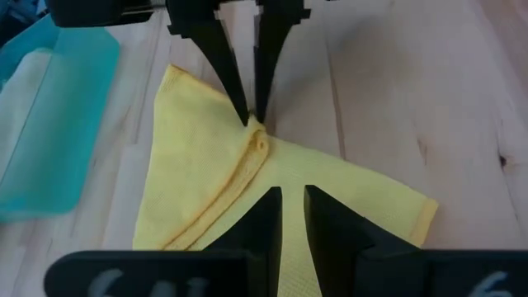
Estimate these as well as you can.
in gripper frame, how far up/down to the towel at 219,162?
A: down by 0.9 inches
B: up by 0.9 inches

A: down by 0.9 inches

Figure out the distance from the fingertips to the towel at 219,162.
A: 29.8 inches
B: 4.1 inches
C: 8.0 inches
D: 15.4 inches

B: 4.1 inches

